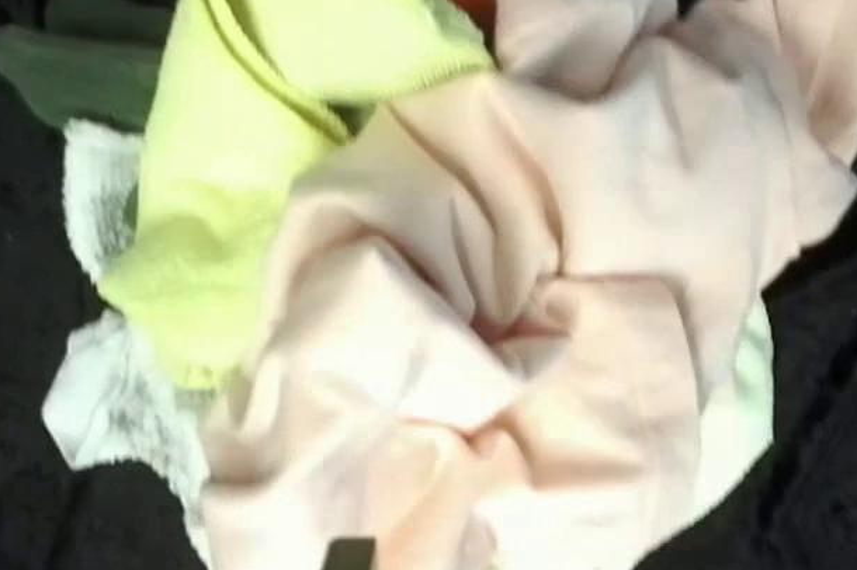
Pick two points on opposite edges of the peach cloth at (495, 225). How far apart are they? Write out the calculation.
Actual span: about 13.5 cm
Edges: (342, 149), (734, 345)
Apparent span = sqrt((734 - 342)^2 + (345 - 149)^2) = 438 px
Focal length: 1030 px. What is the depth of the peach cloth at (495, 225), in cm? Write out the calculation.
Depth = focal length * actual span / apparent span = 1030 * 13.5 / 438 = 31.7 cm
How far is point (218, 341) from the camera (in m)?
0.346
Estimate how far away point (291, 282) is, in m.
0.291
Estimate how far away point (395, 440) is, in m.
0.306
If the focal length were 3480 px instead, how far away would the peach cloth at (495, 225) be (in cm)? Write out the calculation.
Depth = focal length * actual span / apparent span = 3480 * 13.5 / 438 = 107.3 cm
